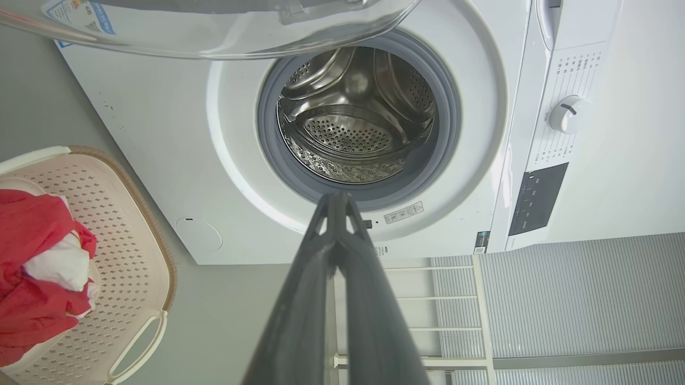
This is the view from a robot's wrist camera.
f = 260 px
Locate the washing machine door with one point. It may not be in the frame, in which case answer null.
(214, 32)
Range to the point at (385, 43)?
37 cm
